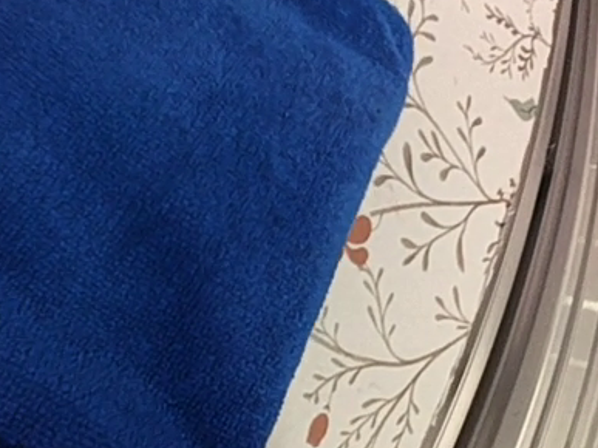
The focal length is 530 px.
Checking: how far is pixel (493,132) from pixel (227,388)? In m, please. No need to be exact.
0.14 m
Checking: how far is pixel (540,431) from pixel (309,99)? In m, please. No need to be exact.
0.15 m
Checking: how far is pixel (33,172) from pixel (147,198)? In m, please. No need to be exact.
0.02 m
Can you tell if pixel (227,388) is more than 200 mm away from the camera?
no
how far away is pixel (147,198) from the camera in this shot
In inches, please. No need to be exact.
4 in
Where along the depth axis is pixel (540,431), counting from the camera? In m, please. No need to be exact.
0.18 m
